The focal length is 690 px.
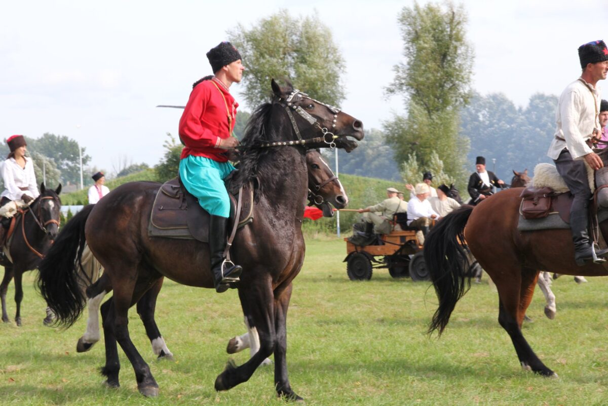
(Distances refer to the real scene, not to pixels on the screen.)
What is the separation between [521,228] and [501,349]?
1.79 metres

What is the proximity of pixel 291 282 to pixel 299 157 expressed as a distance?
1.13 metres

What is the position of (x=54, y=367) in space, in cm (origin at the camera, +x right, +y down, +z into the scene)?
(-275, 181, 757)

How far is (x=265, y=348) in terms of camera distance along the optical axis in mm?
5566

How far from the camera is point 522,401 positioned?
578 cm

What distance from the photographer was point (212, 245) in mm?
5754

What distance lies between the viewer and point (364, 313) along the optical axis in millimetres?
11453

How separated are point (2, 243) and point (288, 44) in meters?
40.6

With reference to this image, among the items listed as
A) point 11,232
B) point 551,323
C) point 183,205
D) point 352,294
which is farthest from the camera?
point 352,294

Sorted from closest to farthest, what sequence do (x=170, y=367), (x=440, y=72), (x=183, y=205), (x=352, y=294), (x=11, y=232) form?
(x=183, y=205) → (x=170, y=367) → (x=11, y=232) → (x=352, y=294) → (x=440, y=72)

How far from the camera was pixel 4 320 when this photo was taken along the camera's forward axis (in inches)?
442

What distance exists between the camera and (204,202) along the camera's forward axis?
19.3 ft

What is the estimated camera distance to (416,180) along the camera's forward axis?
41.1 m

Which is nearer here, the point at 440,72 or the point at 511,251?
the point at 511,251

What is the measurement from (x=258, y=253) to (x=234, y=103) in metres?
1.49

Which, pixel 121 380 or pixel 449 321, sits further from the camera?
pixel 449 321

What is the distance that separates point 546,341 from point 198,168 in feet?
16.7

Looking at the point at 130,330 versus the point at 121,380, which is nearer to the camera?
the point at 121,380

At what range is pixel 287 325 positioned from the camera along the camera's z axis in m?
10.4

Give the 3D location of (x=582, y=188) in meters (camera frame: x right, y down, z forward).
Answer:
(2.66, -0.14, 6.56)

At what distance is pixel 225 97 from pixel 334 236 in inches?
1325

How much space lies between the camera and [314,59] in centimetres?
5000

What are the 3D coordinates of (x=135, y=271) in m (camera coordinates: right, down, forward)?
(-1.57, 0.64, 6.38)
